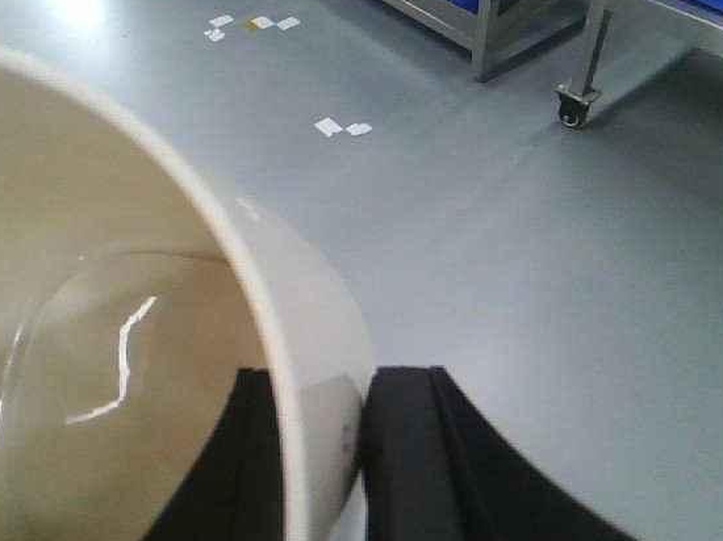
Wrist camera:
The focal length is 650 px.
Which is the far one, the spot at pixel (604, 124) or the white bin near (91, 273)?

the spot at pixel (604, 124)

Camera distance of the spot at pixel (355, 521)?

about 0.12m

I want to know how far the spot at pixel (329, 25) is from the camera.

about 1.88m

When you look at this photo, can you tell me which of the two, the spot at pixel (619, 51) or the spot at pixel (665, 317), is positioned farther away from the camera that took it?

the spot at pixel (619, 51)

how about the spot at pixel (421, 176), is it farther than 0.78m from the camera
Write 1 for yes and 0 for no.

1

